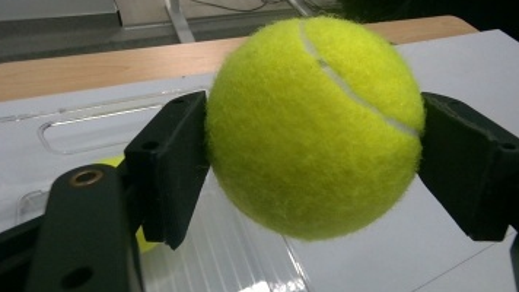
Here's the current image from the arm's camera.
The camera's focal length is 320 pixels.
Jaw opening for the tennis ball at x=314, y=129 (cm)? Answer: 6.7
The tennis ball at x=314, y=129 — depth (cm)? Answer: 8.1
